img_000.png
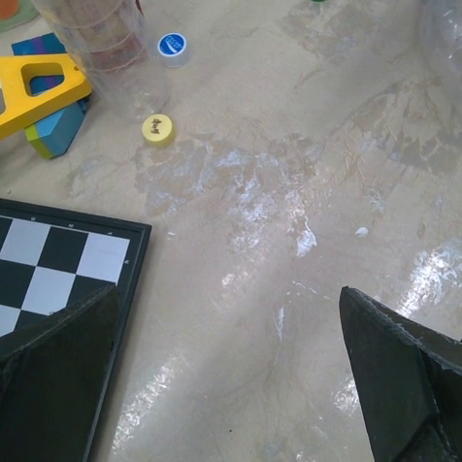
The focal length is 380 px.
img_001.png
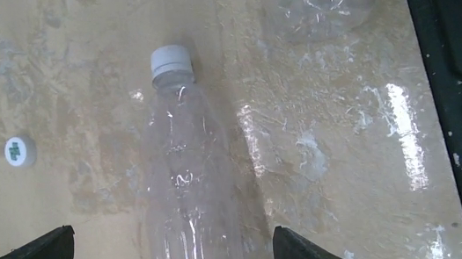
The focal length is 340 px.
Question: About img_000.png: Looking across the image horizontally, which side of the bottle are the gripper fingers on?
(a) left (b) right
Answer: b

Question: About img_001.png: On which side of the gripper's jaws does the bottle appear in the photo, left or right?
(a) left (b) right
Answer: b

